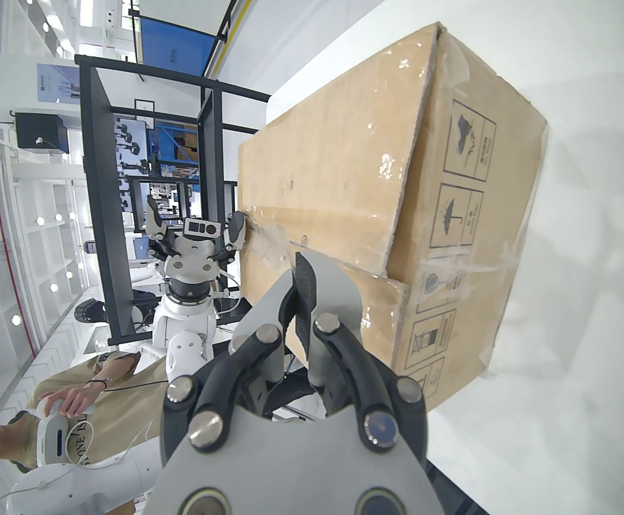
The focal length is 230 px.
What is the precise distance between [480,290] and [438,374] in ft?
0.220

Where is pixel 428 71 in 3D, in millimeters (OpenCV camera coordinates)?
(54, -78, 98)

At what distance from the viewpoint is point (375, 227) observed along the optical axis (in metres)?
0.127

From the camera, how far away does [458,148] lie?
0.378 ft

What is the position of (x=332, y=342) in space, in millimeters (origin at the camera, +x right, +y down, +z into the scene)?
(9, 30, 77)

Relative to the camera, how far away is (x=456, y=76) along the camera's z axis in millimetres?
104

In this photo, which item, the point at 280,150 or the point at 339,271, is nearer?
the point at 339,271

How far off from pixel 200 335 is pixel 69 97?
10.907 feet

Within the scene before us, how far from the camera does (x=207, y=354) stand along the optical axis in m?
0.421

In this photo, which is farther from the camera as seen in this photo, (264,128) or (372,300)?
(264,128)

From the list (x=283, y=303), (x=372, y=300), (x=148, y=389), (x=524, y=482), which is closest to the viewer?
(x=283, y=303)

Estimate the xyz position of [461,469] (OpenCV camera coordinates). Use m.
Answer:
(0.186, 0.259, 0.254)

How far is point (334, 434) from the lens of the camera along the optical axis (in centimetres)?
5.5

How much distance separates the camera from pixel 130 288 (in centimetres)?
87.9

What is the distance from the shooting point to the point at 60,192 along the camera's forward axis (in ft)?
12.375

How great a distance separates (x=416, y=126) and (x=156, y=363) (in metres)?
1.030

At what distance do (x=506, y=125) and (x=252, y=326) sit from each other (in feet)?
0.599

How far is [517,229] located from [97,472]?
0.692 m

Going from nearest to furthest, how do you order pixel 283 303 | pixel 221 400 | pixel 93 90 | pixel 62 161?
pixel 221 400 < pixel 283 303 < pixel 93 90 < pixel 62 161

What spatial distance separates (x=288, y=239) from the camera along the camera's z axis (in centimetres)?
22.3

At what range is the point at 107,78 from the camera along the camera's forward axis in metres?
2.338

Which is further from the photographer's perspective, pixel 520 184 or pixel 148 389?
pixel 148 389

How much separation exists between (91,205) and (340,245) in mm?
716
